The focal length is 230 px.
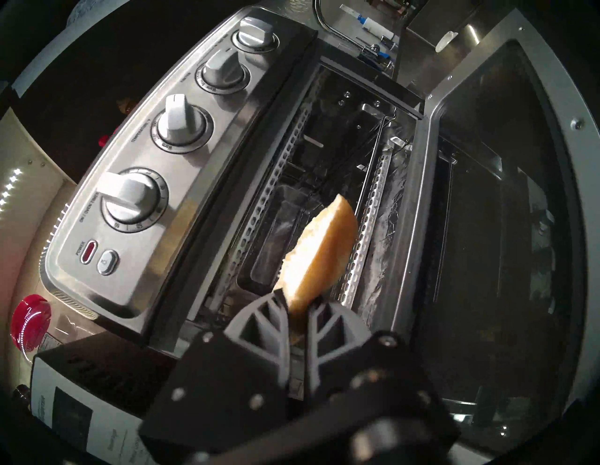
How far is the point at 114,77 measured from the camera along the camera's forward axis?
1.235 ft

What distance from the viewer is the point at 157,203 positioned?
15.7cm

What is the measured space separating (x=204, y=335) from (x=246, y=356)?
1.9 cm

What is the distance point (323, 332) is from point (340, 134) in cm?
35.2

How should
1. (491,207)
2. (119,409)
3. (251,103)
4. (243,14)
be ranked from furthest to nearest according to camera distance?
1. (491,207)
2. (243,14)
3. (251,103)
4. (119,409)

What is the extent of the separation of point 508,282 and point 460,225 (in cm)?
10.5

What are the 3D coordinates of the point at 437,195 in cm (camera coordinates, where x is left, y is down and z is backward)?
(-17.2, -4.4, -26.9)

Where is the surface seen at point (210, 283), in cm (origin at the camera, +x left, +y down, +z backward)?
(6.9, 4.1, -17.4)

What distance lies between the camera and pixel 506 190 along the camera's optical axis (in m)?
0.303

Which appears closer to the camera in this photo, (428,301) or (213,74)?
(213,74)

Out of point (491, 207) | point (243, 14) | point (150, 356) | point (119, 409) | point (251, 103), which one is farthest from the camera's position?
point (491, 207)

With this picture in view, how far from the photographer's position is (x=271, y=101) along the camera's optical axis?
0.723 feet

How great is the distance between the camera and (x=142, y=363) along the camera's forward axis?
0.465 feet

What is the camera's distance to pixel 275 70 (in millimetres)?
220

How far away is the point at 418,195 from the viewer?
231mm

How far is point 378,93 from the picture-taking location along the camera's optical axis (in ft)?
0.928

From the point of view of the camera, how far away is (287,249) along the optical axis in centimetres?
51.2

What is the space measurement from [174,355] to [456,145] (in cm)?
41.4

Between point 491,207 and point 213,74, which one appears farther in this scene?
point 491,207

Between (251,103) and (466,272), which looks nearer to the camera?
(251,103)

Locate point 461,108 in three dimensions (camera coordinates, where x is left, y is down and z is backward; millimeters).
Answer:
(-207, -155, -253)

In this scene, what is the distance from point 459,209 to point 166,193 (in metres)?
0.321

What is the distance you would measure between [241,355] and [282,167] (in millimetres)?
255
